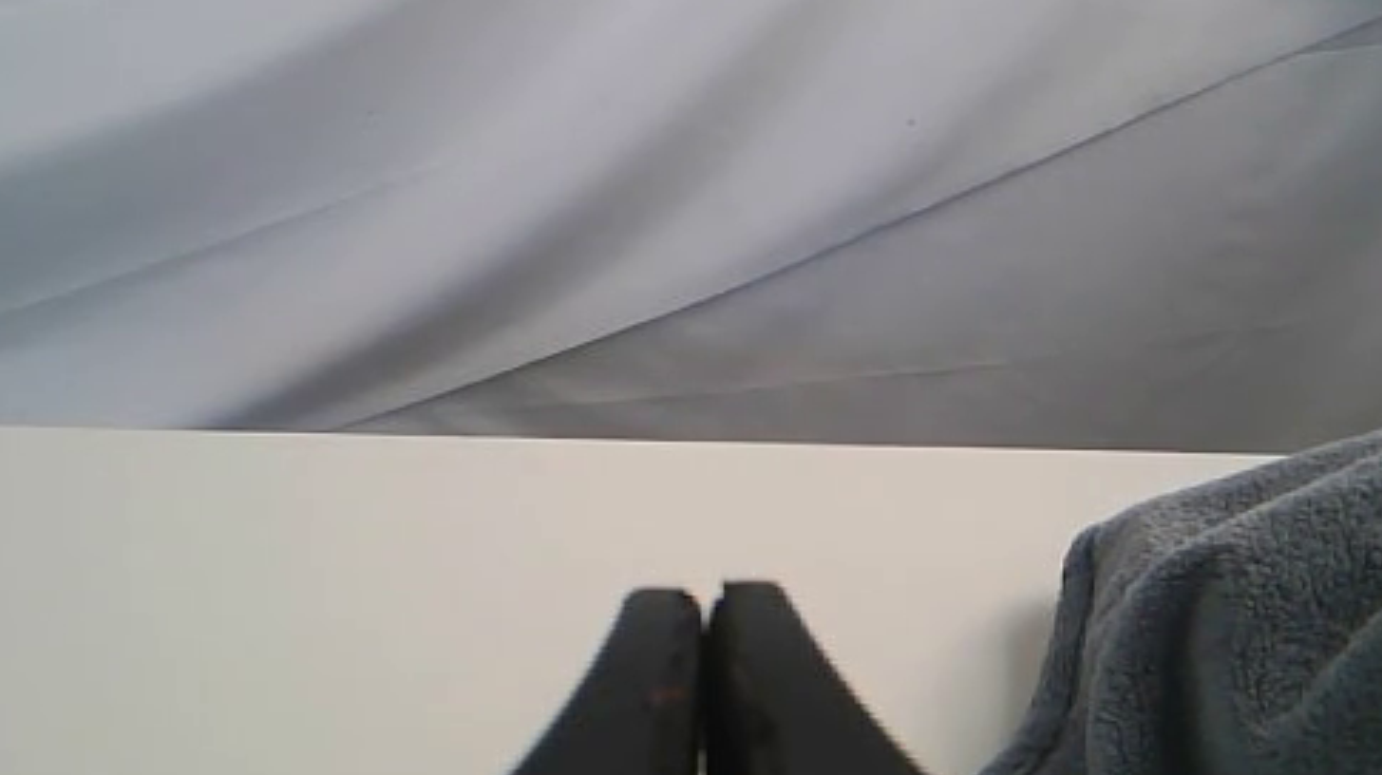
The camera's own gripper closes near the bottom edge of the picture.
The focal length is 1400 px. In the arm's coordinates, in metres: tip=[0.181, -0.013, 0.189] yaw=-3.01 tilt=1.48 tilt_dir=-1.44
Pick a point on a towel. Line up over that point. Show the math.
Towel: at (1343, 719)
Where the gripper would land: below the picture
Gap right in the picture ≈ 0.100 m
Gap up in the picture ≈ 0.079 m
Picture right, in the arm's axes = (cos(yaw), sin(yaw)) = (cos(-3.01), sin(-3.01)) = (-0.991, -0.131)
Picture up, in the arm's axes = (-sin(yaw), cos(yaw)) = (0.131, -0.991)
Move = gap right × picture right + gap up × picture up = 0.100 × (-0.991, -0.131) + 0.079 × (0.131, -0.991) = (-0.089, -0.091) m
Goal = tip + move = (0.181, -0.013) + (-0.089, -0.091) = (0.092, -0.104) m
Length of the move = √((-0.089)² + (-0.091)²) = 0.127 m
Lined up before moving (within 0.02 m)? 0.127 ≥ 0.02, so no
